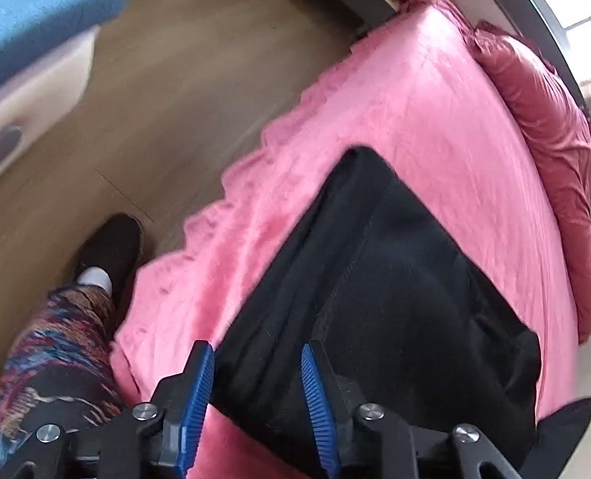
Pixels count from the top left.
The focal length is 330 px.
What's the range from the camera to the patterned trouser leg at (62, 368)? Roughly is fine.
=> 14 cm.
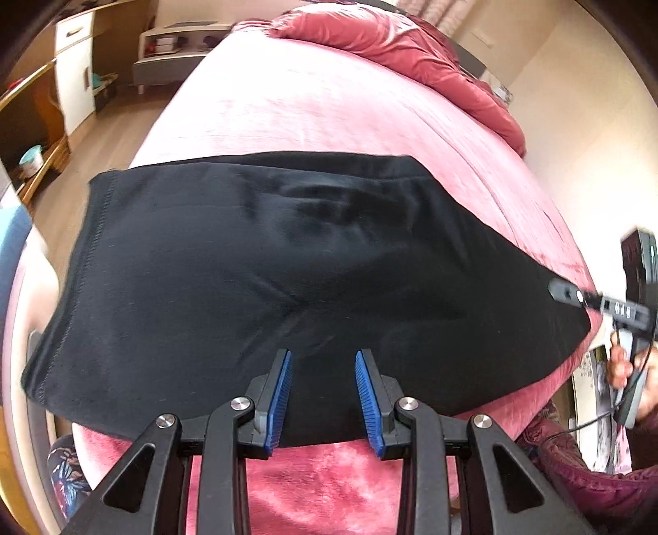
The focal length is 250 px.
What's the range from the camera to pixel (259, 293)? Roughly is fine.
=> 16 cm.
